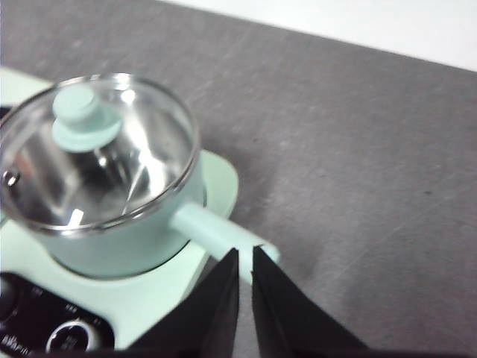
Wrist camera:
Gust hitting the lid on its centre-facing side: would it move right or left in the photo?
left
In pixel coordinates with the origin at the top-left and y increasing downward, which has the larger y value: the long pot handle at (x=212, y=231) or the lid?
the long pot handle
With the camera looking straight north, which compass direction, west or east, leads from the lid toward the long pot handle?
east
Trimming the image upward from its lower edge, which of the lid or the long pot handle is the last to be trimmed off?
the lid
